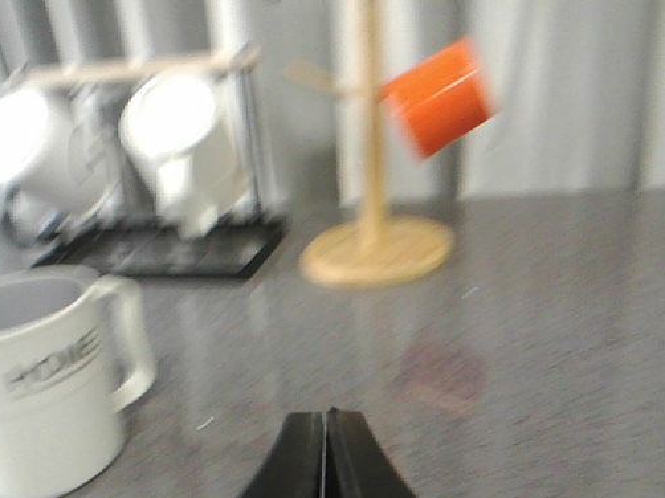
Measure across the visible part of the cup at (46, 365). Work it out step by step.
True size ≈ 12.7 cm
Edge pixels: (13, 274), (87, 479)
Apparent size = √((87 − 13)² + (479 − 274)²) = 218 px
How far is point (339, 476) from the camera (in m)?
0.090
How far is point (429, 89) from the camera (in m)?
0.515
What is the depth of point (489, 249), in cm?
58.6
